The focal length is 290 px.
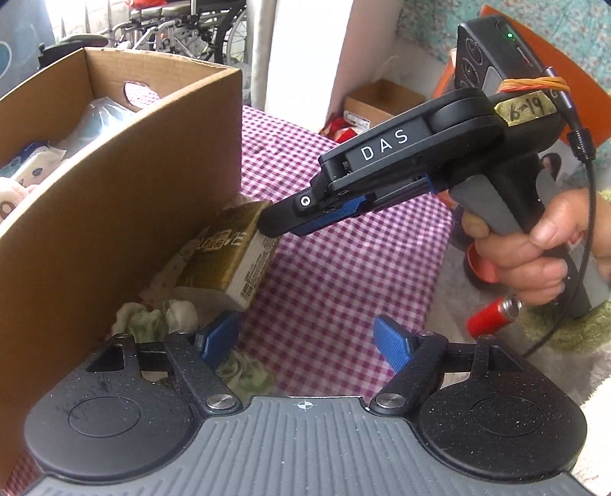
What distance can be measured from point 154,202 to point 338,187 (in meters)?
0.10

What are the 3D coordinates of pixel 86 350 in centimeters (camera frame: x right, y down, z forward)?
(-14.3, 6.4, 13.7)

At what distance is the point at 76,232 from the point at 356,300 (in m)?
0.18

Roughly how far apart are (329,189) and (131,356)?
0.318ft

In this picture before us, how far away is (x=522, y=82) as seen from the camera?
86 mm

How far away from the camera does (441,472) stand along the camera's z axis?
0.04 meters

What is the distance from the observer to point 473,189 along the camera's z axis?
122 mm

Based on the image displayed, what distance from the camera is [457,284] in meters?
0.76

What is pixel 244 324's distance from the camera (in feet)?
0.58

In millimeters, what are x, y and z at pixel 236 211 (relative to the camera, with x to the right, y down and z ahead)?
(-46, -26, 185)

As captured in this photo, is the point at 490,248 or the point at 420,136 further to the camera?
the point at 490,248

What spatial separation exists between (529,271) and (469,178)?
0.06m

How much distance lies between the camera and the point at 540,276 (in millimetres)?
112

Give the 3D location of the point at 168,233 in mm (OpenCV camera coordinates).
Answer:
(-91, -12, 174)

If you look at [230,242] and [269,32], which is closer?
[230,242]

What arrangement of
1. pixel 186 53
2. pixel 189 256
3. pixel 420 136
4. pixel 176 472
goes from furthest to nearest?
pixel 186 53, pixel 189 256, pixel 420 136, pixel 176 472

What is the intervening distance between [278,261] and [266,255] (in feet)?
0.14

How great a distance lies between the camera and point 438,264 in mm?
229

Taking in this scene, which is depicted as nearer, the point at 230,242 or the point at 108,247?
the point at 108,247

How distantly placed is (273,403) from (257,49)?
1069 mm

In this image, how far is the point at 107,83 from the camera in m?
0.22

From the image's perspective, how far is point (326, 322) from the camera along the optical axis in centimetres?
18.8

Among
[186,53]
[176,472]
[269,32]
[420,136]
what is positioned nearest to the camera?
[176,472]
